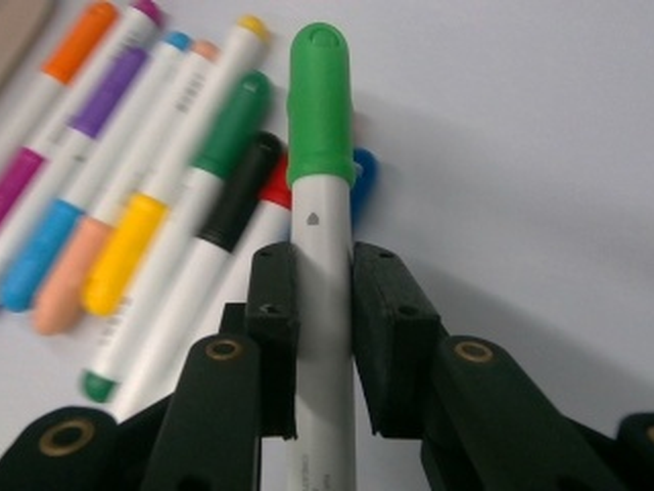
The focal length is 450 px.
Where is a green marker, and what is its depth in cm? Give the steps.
Pixel: (319, 195)
Edge pixels: (298, 256), (353, 256)
Span in the image = 353 - 298 = 55 px
True span ≈ 1.2 cm
Depth = focal length * true span / span in the image = 450 * 1.2 / 55 = 9.8 cm
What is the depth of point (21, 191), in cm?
19.4
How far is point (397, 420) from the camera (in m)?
0.075
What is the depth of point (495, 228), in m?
0.149
